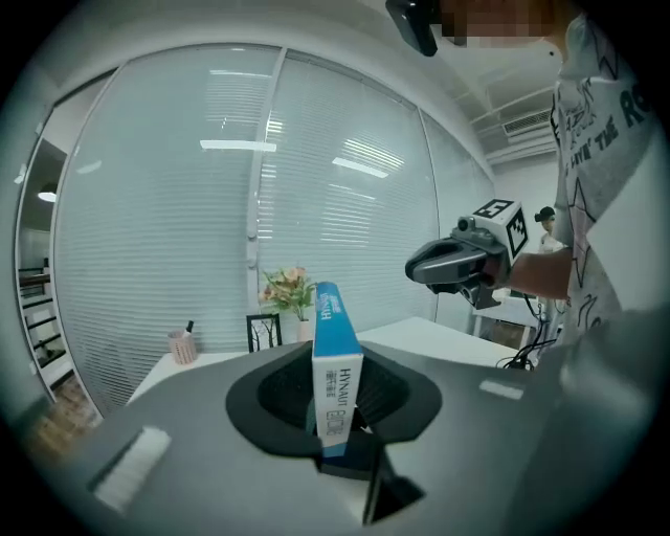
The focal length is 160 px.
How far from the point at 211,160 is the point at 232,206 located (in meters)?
0.209

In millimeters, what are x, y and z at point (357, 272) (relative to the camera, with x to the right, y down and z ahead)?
(113, 30, 708)

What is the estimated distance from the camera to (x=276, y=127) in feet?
1.702

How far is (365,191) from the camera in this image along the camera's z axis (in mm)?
711

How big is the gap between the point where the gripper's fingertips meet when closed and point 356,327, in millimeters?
655

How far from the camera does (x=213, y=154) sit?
0.429 m

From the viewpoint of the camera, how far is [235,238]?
494 mm

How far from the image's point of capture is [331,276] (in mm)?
657

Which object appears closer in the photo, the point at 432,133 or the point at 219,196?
the point at 219,196

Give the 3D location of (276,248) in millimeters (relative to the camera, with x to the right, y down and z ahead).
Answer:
(-205, -65, 560)

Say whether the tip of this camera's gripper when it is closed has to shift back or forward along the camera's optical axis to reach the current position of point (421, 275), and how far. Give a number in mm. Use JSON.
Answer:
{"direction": "forward", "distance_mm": 76}

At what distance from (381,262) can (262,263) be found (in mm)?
546

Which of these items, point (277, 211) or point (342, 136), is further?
point (342, 136)

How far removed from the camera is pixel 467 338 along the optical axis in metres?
0.550

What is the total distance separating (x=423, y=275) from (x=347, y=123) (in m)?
0.896

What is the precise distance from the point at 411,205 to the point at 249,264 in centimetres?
90.5

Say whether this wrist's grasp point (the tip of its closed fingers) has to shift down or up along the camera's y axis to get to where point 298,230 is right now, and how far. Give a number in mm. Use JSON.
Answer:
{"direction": "up", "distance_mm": 189}

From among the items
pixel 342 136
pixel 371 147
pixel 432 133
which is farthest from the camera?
pixel 432 133

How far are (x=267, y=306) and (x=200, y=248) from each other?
12.33 inches

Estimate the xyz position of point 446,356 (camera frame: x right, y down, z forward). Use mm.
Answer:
(420, 334, 461)

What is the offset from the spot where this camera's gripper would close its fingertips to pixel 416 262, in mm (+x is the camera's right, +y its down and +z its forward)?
(115, -59, 106)

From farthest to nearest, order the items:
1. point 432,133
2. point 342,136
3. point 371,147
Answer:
point 432,133 → point 371,147 → point 342,136

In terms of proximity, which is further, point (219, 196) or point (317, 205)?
point (317, 205)

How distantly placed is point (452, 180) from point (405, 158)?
2.189 feet

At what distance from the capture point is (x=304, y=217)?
597 mm

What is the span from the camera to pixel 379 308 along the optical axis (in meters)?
0.769

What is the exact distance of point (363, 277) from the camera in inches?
28.50
